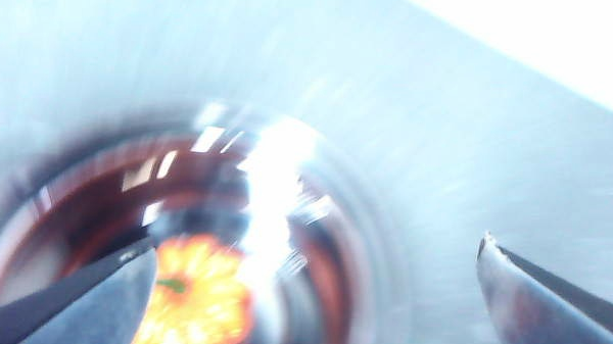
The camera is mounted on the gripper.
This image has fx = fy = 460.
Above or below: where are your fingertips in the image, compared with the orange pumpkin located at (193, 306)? above
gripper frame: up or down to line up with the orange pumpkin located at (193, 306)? down
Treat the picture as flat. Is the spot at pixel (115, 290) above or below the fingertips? below
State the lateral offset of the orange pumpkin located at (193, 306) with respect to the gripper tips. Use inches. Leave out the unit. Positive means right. -2.9
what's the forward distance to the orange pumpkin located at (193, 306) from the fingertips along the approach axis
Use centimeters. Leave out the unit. 10.7
